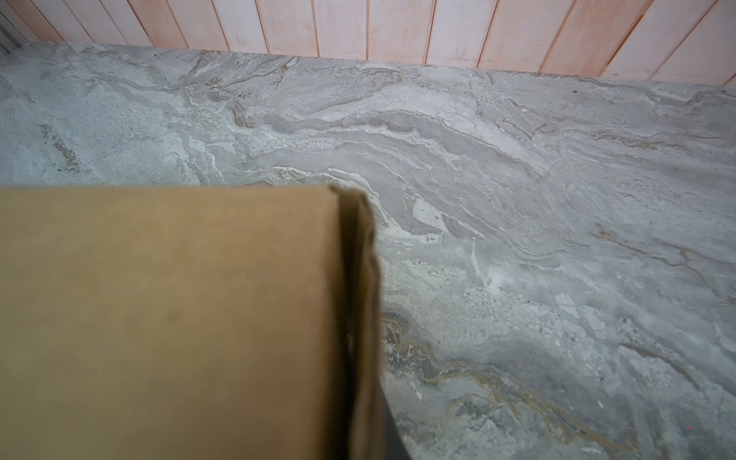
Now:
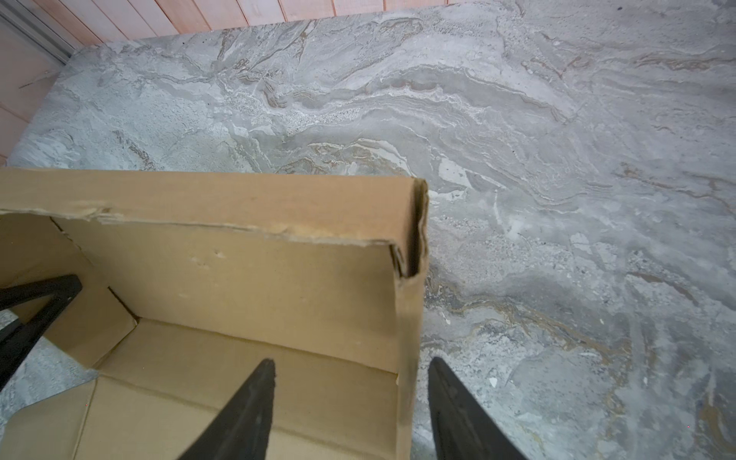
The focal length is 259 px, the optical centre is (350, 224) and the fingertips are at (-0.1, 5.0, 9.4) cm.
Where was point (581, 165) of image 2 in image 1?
[557, 221]
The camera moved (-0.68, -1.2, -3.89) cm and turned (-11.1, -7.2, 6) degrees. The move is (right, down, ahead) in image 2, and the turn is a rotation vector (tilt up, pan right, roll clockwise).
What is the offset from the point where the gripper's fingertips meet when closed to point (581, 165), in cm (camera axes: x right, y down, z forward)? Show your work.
In image 1: (557, 221)
Lens distortion: small
Without the rotation = (557, 221) rotated by (11.1, 7.2, -6) degrees = (620, 139)
Parallax in x = 620 − 581 = 39 px
Pixels from centre = 620 − 350 = 270 px
Depth = (focal length × move right − pixels from centre × move ahead) / parallax = (259 × (-0.68) − 270 × (-3.89)) / 39 = (-176.12 − (-1050.3)) / 39 = 874.18 / 39 = 22.4 cm
Right of the camera ≈ 20.2 cm
Down from the camera ≈ -4.8 cm
Offset = (right, down, depth) − fingertips = (20.2, -4.8, 22.4) − (-0.1, 5.0, 9.4) = (20.3, -9.8, 13.0) cm
Between the fingers? no
